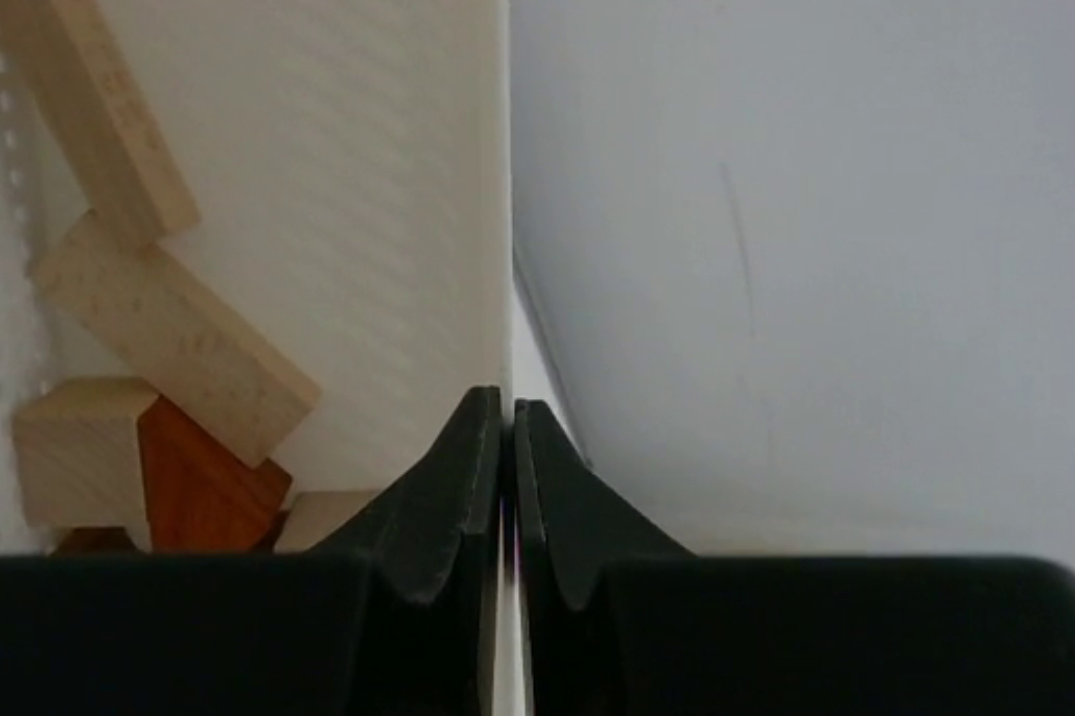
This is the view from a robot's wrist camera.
Quick one: one of the wood blocks narrower than 1.3 cm? True or false? -> False.
To head to the wood blocks, should the tan cube seen at 80,446 move down or up in the image? -> up
To be horizontally centred in the wrist-camera photo, does the wood blocks need to move right or left? -> right
